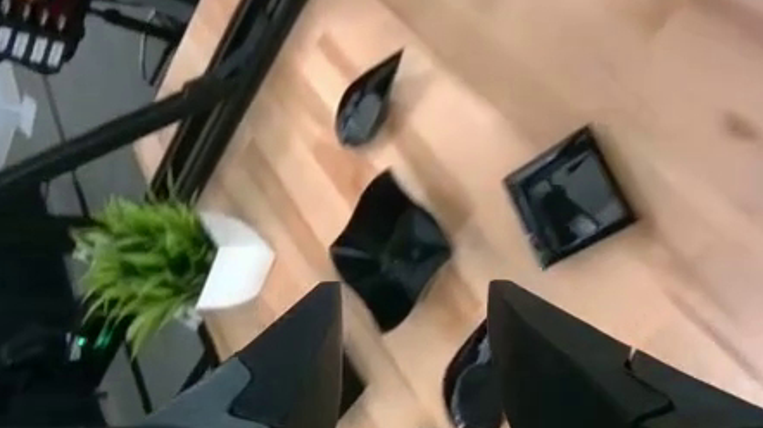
How close are the fingertips to the small black square plate near (573, 209), distance-wise?
About 9.5 inches.
